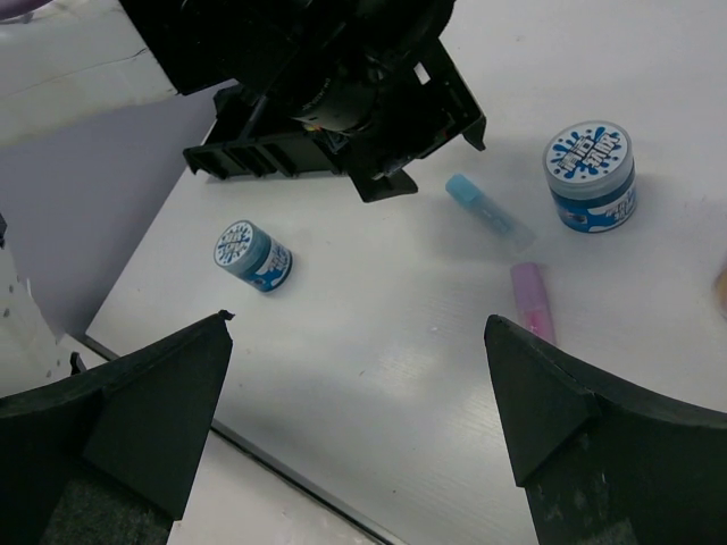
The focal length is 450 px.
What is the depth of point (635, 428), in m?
0.064
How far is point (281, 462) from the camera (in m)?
0.435
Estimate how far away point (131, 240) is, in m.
0.823
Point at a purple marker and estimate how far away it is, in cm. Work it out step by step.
Position in the image: (531, 298)
Endpoints: (517, 308), (548, 302)
Span in pixels = √((548 − 517)² + (308 − 302)²) = 32 px
Physical span ≈ 2.5 cm
Distance from the camera = focal length × physical span / span in pixels = 450 × 2.5 / 32 = 35.2 cm
